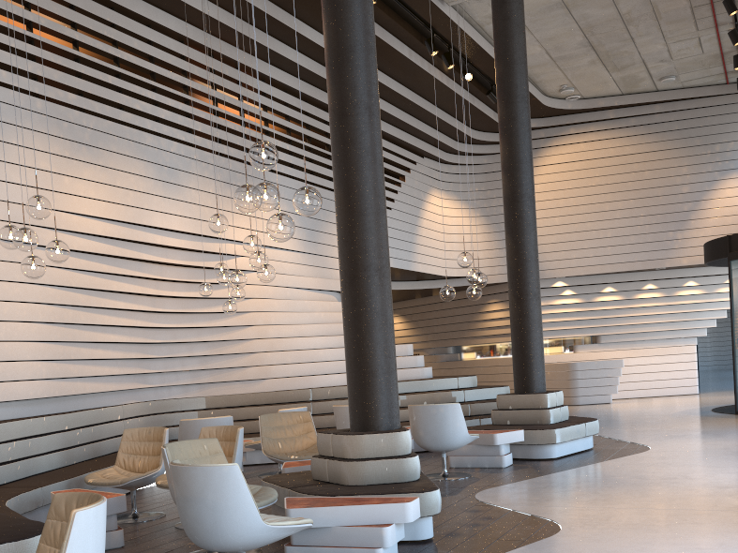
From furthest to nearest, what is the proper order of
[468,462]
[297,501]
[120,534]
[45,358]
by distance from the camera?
[468,462] → [45,358] → [120,534] → [297,501]

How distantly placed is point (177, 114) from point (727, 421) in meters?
8.69

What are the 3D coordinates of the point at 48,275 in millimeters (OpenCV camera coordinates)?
(-3072, -20, 7842)

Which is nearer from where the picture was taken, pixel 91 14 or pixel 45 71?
pixel 45 71

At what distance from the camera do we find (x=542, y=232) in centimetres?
1787

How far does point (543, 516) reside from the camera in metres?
5.91

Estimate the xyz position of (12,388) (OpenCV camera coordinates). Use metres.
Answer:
(-3.21, 0.99, 7.21)

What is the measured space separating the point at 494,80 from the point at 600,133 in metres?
3.62

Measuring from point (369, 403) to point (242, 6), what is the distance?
20.8 feet

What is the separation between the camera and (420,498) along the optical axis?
5.24 m

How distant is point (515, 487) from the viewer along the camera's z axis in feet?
23.9

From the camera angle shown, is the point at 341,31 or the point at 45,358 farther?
the point at 45,358

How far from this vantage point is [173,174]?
9712 mm

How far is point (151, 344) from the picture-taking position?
9.94 m

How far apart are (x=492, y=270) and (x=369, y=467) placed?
41.9 feet

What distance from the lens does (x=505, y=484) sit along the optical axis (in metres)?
7.56

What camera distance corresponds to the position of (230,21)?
416 inches

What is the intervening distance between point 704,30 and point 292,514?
12343 mm

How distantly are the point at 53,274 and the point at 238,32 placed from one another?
4.34 meters

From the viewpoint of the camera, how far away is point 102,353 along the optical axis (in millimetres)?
8783

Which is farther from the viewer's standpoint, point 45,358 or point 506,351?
point 506,351

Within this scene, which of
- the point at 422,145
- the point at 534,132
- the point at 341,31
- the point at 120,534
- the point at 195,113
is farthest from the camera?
the point at 534,132

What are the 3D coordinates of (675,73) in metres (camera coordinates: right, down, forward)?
(5.64, -3.68, 16.37)
